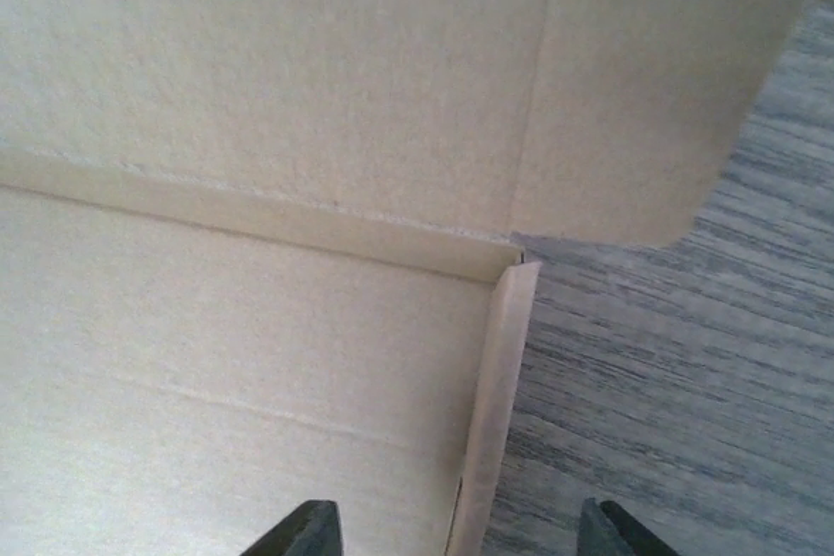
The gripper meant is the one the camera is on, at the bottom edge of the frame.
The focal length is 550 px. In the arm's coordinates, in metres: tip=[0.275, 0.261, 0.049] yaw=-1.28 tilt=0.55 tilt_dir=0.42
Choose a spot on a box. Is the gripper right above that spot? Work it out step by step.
Box: at (269, 285)
Going straight down, the gripper lands at: (469, 501)
Error right in the image ≈ -0.050 m
Error up in the image ≈ 0.052 m
Image right, in the arm's axes = (cos(yaw), sin(yaw)) = (cos(-1.28), sin(-1.28)) = (0.287, -0.958)
Image up, in the arm's axes = (-sin(yaw), cos(yaw)) = (0.958, 0.287)
Move = error right × image right + error up × image up = -0.050 × (0.287, -0.958) + 0.052 × (0.958, 0.287) = (0.035, 0.063) m
Target = tip + move = (0.275, 0.261) + (0.035, 0.063) = (0.310, 0.324) m
Distance to move = √(0.035² + 0.063²) = 0.072 m
Lined up (within 0.02 m)? 0.072 ≥ 0.02, so no
